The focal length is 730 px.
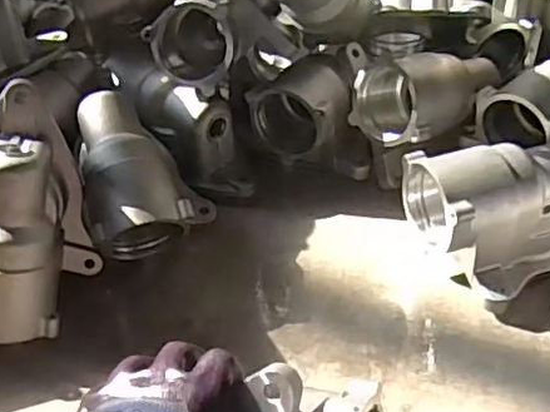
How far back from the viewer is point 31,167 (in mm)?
513

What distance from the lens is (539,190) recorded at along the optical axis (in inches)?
21.86

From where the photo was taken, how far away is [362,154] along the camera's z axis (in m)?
0.69

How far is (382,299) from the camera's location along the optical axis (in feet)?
1.90

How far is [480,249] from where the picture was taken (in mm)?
552

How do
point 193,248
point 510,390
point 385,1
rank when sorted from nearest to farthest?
point 510,390
point 193,248
point 385,1

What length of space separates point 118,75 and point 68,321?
9.65 inches

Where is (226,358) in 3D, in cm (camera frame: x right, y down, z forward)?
(-2.6, 8.1, 38.4)

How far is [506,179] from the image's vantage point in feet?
1.78

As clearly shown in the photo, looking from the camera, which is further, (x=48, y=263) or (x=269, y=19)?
(x=269, y=19)

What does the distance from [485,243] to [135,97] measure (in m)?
0.34

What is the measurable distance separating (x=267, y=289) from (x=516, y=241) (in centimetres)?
19.6

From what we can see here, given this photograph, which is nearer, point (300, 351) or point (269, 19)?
point (300, 351)

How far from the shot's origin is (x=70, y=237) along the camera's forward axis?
1.941 feet

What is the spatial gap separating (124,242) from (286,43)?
23.0cm

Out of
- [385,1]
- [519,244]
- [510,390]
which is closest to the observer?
[510,390]

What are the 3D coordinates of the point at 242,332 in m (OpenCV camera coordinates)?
(-0.025, 0.097, 0.556)

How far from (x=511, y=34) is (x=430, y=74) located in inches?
7.34

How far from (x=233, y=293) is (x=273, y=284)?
0.03m

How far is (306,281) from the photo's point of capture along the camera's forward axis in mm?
594

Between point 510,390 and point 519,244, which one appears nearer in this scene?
point 510,390

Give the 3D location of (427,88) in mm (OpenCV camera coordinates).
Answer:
(123, -95, 600)

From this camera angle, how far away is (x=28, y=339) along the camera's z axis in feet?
1.75
